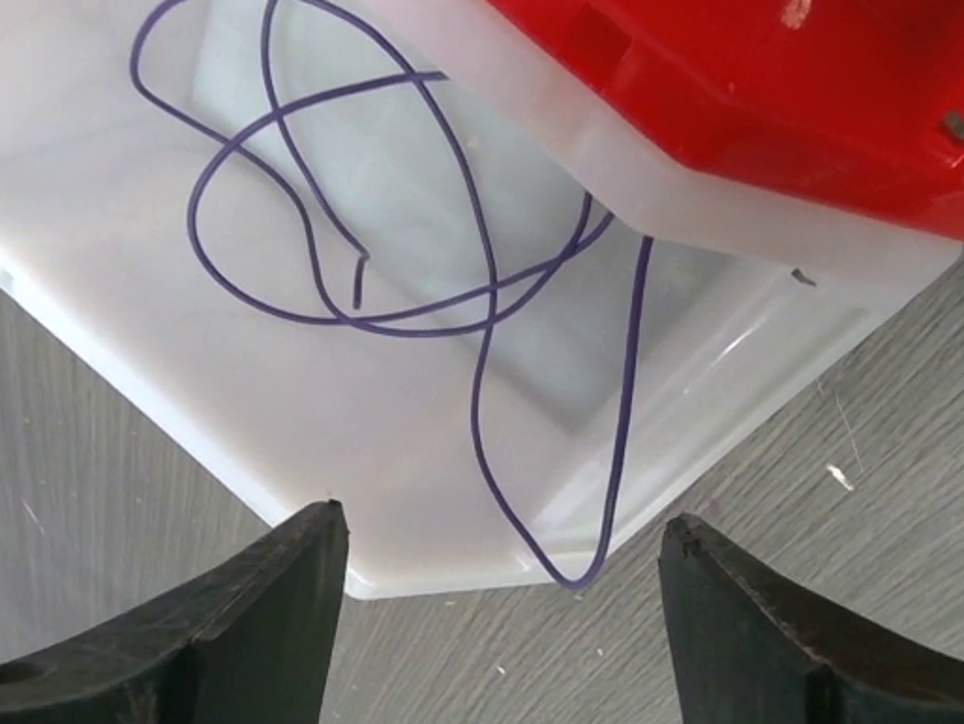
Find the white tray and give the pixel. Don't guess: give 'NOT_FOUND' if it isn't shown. (x=107, y=312)
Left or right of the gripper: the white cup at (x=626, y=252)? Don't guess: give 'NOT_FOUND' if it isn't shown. NOT_FOUND
